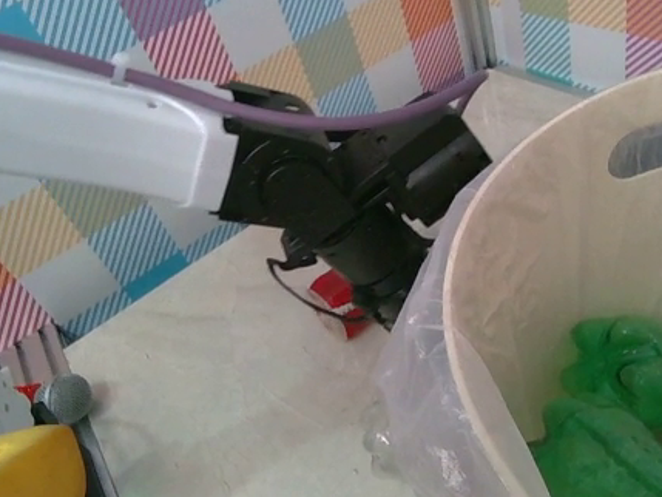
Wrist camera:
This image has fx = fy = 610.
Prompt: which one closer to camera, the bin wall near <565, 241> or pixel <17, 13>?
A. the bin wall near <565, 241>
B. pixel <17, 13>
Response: A

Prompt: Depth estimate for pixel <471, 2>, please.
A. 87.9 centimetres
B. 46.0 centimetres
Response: A

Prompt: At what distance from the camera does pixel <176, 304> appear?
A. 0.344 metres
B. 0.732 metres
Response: B

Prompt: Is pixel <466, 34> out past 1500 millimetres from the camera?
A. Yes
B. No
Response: B

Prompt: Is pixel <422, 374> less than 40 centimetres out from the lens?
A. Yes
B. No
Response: A

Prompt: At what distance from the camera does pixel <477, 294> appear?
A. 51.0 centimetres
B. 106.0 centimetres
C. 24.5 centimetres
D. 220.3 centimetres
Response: C

